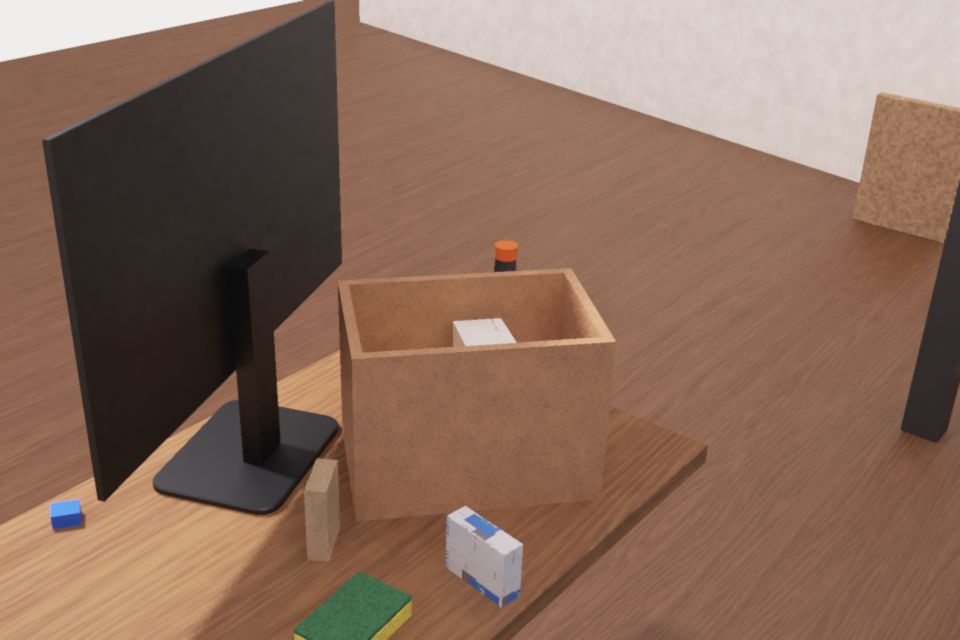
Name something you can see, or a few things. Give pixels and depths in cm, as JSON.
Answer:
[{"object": "block", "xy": [66, 514], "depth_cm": 131.0}, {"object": "monitor", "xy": [197, 262], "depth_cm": 123.5}]

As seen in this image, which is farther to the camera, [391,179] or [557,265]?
[391,179]

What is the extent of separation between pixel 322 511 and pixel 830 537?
159.0 centimetres

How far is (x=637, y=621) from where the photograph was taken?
88.28 inches

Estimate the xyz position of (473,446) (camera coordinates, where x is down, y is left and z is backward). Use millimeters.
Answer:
(147, 8, -1324)

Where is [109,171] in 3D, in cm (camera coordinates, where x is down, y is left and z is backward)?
(-13.7, 34.1, -104.8)

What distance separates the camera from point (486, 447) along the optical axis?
1328 millimetres

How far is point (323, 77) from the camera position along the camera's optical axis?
147.9 centimetres

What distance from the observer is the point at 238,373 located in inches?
53.74

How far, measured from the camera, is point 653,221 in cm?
408.9

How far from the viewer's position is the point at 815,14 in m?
4.445

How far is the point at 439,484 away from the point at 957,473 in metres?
1.841

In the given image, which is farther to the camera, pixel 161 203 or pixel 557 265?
pixel 557 265

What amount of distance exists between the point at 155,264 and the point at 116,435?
17.5cm

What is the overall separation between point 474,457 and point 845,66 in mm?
3582

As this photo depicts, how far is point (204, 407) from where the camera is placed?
289.4cm

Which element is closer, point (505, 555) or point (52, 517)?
point (505, 555)

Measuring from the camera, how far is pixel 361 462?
1.305 m
